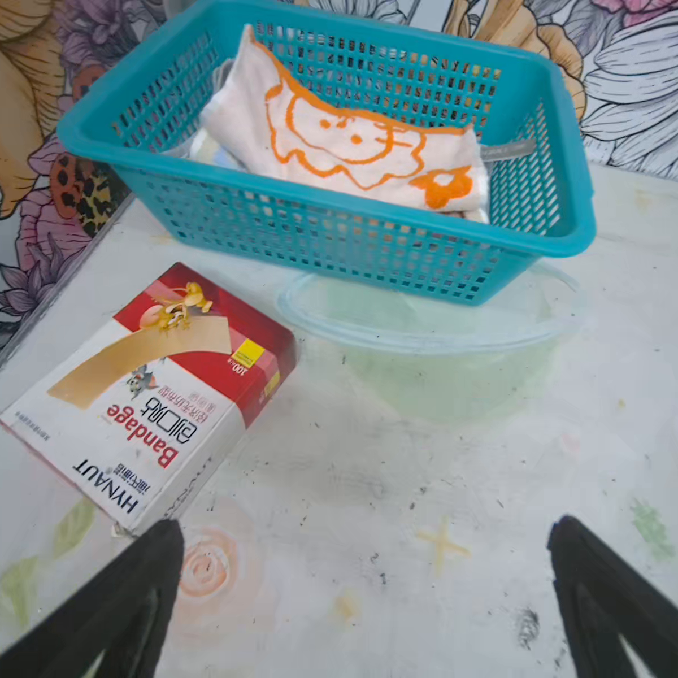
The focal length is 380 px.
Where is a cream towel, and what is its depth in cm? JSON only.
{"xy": [296, 139], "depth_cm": 35.2}
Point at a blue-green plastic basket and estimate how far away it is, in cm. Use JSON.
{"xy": [424, 78], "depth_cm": 39.1}
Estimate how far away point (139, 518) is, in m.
0.188
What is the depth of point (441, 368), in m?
0.302
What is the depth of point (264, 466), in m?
0.248
